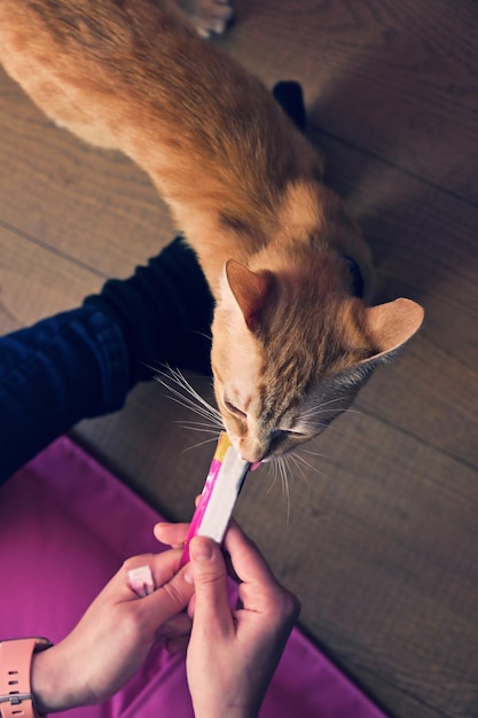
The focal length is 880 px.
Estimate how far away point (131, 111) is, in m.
0.565
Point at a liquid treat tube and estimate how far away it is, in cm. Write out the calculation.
Location: (218, 494)
Opposite edges: (183, 564), (233, 446)
Span in the image = √((233 − 183)² + (564 − 446)²) = 128 px
Physical span ≈ 8.0 cm
Distance = focal length × physical span / span in the image = 880 × 8.0 / 128 = 55.0 cm
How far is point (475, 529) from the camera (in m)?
0.672
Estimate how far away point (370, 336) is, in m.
0.498
